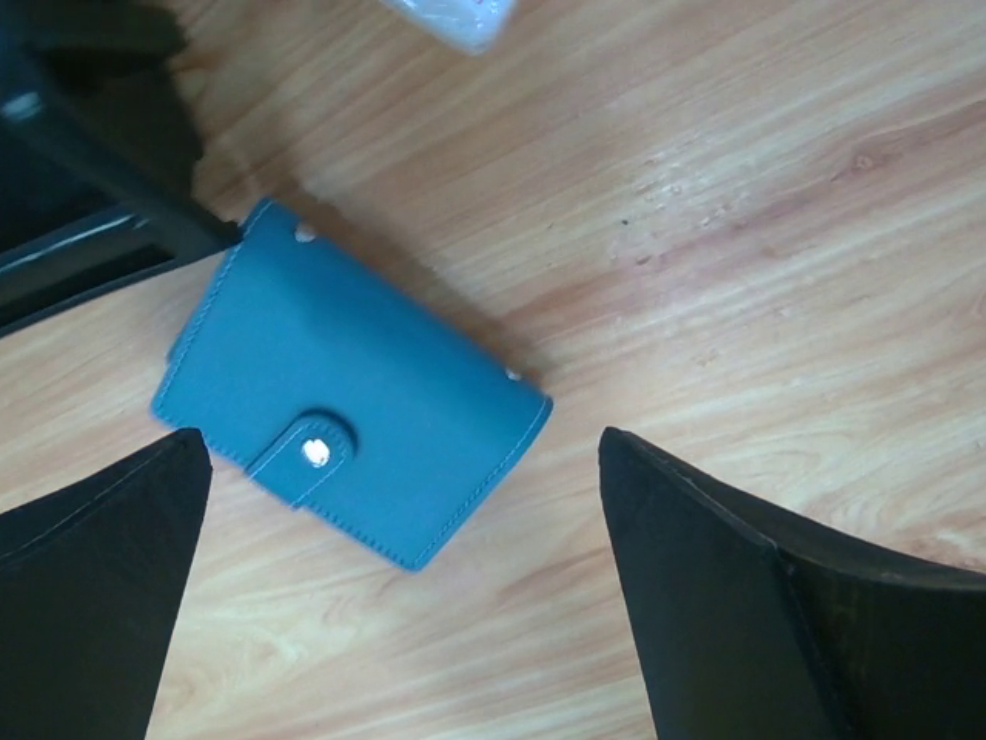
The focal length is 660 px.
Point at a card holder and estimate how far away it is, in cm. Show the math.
Location: (375, 420)
Endpoints: (203, 300), (489, 491)
Span in the image = √((489 − 203)² + (491 − 300)²) = 344 px
Real span ≈ 10.2 cm
Distance = focal length × real span ÷ span in the image = 660 × 10.2 ÷ 344 = 19.6 cm
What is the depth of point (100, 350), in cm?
22.6
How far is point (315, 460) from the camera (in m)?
0.202
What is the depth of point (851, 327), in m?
0.187
